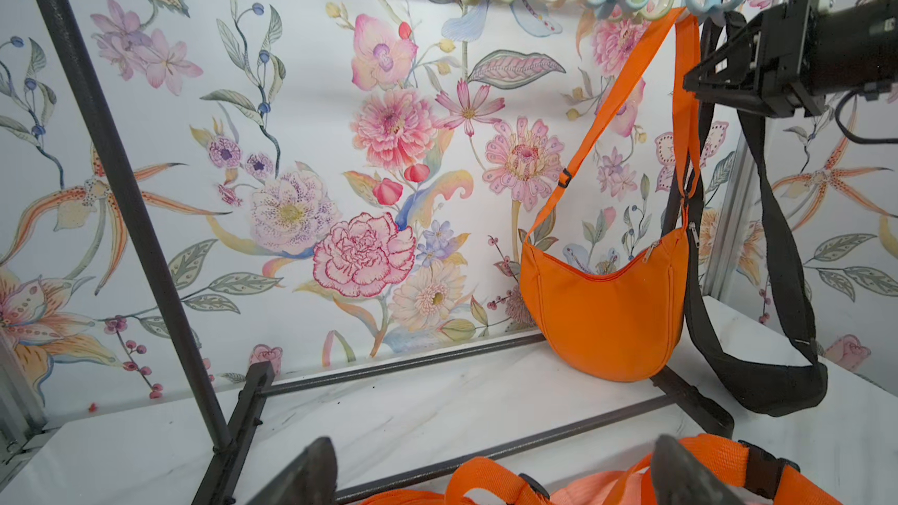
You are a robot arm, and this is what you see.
**Does the black bag at <770, 382> lie on the left-hand or right-hand side of the gripper?**
Right.

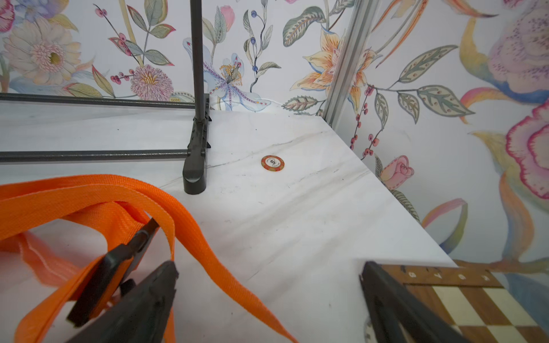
**Does the chessboard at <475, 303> lie on the left-hand or right-hand side of the gripper?**
Right.

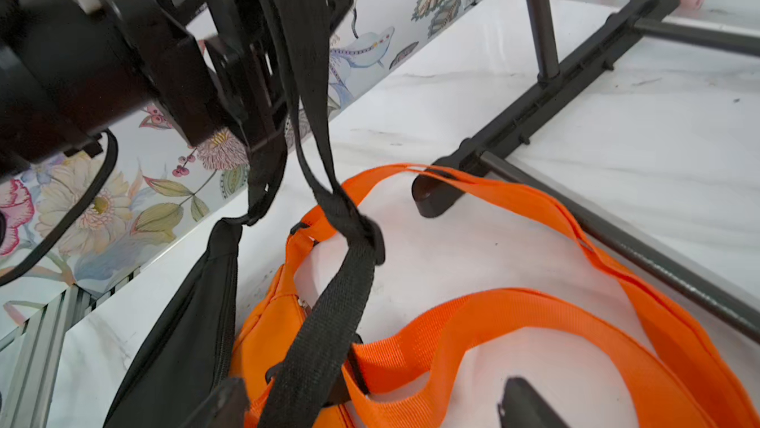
**Does the orange strap at <405, 406> lie on the left-hand or right-hand side of the gripper?**
Right.

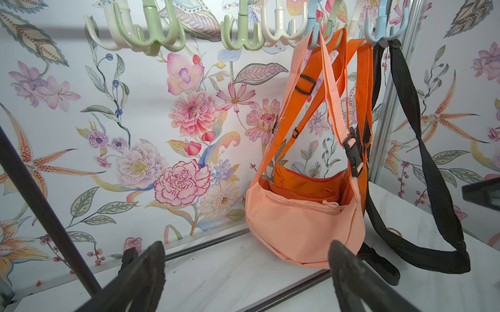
**Does the peach bag at <302, 224> lie on the left-hand or right-hand side of the gripper?**
Right.

